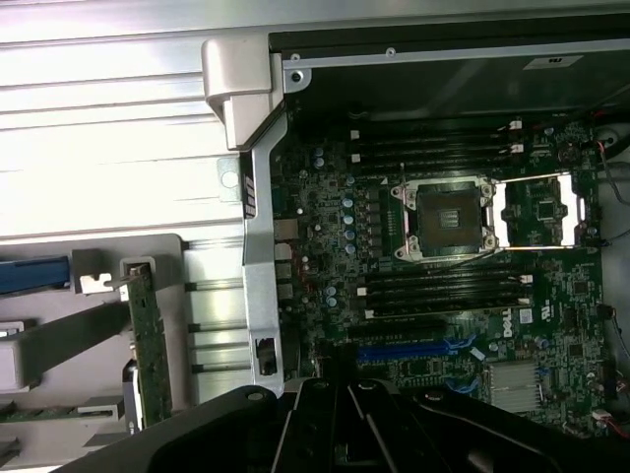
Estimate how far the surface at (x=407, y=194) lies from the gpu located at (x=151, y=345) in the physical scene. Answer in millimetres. 253 mm
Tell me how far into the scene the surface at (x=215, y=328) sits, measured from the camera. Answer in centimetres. 37.2 cm
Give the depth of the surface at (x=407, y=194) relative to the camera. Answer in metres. 0.348 m
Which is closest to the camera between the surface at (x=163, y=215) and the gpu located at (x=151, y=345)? the gpu located at (x=151, y=345)
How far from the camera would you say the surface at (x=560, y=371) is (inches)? 14.1 in
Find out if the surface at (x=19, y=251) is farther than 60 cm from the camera no
